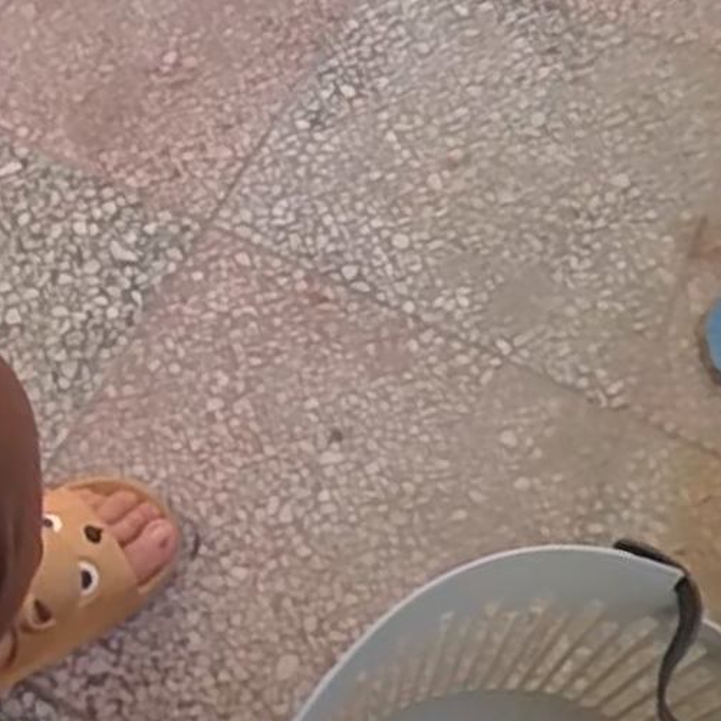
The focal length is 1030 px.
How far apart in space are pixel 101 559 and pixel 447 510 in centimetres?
27.3

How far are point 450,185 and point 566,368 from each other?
8.12 inches

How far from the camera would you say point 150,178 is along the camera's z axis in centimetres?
96.9

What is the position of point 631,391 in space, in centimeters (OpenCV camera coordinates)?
(22.8, 2.4, 90.2)

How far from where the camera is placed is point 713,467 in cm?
87.7

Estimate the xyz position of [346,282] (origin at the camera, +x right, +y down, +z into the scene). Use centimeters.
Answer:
(-1.3, -7.1, 92.6)

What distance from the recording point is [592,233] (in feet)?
3.15

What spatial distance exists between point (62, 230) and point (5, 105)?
165mm

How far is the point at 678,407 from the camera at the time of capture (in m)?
0.90

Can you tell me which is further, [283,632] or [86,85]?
[86,85]

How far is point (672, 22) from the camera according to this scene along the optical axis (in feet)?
3.58

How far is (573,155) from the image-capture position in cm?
99.8

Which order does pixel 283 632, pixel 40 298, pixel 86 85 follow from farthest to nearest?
pixel 86 85
pixel 40 298
pixel 283 632

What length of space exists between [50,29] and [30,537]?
765 mm

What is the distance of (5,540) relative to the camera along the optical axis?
0.40 meters

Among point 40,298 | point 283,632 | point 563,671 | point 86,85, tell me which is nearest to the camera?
point 563,671

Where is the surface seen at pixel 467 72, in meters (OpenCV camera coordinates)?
(0.109, -0.295, 1.044)

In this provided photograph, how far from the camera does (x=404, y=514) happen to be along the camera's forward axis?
2.768 ft

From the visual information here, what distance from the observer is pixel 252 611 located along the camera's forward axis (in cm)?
81.0

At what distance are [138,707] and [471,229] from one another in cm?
49.1

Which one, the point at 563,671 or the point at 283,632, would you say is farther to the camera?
the point at 283,632

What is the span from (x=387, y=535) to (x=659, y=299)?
0.33 meters

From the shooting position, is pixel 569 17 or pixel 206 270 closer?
pixel 206 270
